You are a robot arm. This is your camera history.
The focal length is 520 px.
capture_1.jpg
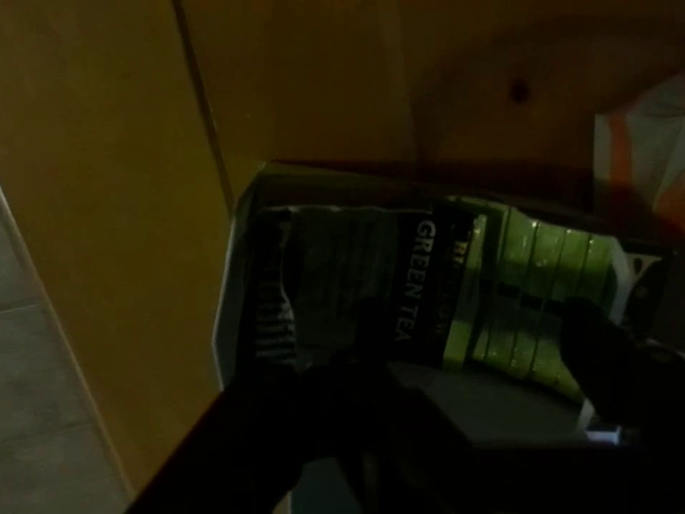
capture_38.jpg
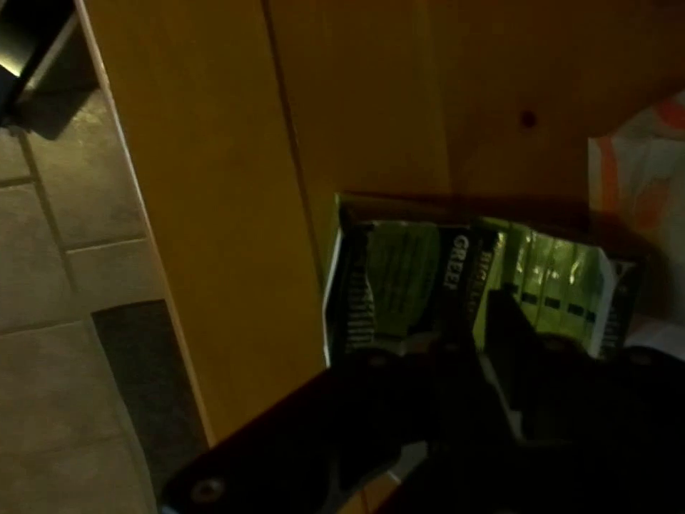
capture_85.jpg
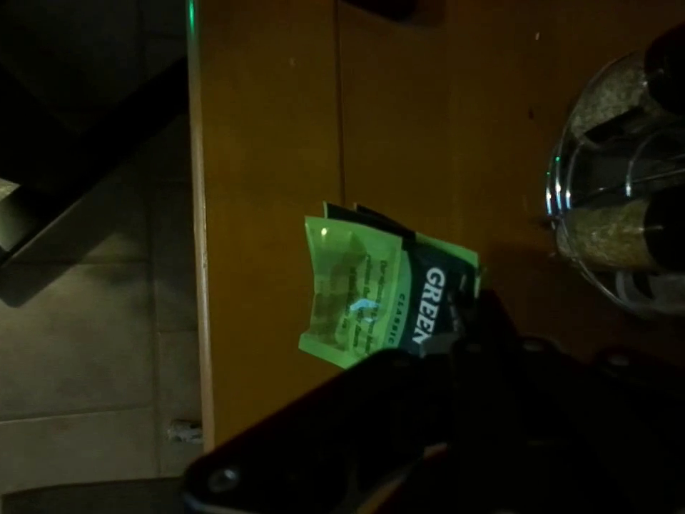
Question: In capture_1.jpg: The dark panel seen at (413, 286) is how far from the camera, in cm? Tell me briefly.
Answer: 18.9 cm, roughly.

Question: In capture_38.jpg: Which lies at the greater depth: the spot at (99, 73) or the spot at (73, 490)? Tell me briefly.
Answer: I'd go with the spot at (73, 490).

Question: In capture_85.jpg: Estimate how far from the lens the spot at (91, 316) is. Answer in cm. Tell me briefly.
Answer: About 114.1 cm from the camera.

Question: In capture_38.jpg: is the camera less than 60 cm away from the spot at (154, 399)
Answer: no

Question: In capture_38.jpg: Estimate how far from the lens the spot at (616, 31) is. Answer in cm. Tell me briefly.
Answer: Around 26.8 cm.

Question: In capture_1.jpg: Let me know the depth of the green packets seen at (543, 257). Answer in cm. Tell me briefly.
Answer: Close to 17.8 cm.

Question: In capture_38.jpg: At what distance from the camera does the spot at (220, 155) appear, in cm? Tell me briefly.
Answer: That's 27.5 cm.

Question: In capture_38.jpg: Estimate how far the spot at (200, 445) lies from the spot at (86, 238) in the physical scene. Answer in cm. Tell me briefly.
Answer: That's roughly 57.5 cm.

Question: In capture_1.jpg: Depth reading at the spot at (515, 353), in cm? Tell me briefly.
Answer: Somewhere near 19.5 cm.

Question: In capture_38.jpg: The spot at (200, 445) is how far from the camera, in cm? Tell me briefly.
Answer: The camera is 134.2 cm from the spot at (200, 445).

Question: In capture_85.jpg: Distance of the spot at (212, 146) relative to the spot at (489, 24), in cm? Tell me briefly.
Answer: Best guess: 20.2 cm.

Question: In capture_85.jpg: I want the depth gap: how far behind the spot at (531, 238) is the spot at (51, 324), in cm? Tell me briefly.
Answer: 77.5 cm more distance.

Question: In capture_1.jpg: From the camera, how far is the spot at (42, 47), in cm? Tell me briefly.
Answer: 19.6 cm, roughly.

